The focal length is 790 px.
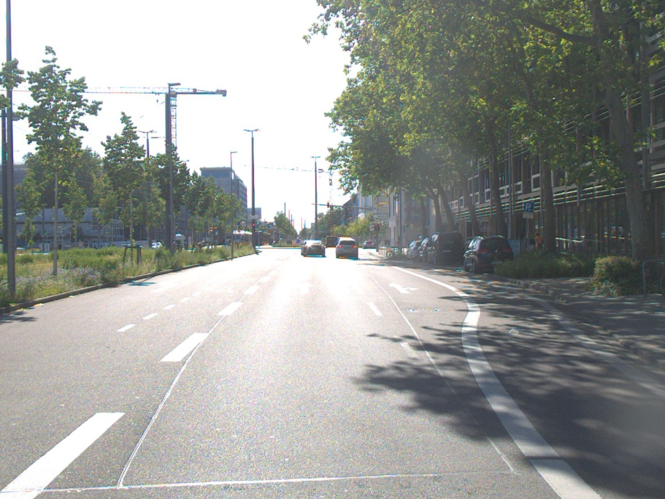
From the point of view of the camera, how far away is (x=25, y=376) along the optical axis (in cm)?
870

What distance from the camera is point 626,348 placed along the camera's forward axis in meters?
11.2

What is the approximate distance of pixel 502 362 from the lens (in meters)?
10.0

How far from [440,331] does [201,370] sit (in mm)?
5174

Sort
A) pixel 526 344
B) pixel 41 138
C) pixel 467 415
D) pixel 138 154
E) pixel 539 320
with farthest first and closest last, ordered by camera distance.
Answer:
1. pixel 138 154
2. pixel 41 138
3. pixel 539 320
4. pixel 526 344
5. pixel 467 415

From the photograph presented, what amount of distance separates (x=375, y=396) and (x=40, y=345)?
5773 mm

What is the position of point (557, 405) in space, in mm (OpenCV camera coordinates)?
(2087, 1376, 7400)

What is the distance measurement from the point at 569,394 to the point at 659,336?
15.8ft

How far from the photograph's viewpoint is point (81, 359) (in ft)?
32.9

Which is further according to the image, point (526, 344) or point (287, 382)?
point (526, 344)

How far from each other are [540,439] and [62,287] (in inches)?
638

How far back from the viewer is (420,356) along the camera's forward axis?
1034 cm

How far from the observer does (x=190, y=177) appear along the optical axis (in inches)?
1742

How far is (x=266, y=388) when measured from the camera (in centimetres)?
809

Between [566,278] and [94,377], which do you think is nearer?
[94,377]

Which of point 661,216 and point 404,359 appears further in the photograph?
point 661,216

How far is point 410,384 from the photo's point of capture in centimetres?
838

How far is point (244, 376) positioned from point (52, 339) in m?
4.48

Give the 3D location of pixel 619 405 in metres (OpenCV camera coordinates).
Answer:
(2.68, 1.39, 7.48)

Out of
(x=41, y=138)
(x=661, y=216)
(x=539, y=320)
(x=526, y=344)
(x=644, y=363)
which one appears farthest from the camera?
(x=661, y=216)

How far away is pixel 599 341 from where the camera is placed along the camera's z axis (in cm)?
1215

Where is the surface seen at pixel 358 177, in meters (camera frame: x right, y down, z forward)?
(2.43, -6.45, 74.34)

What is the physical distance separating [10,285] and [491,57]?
1354cm
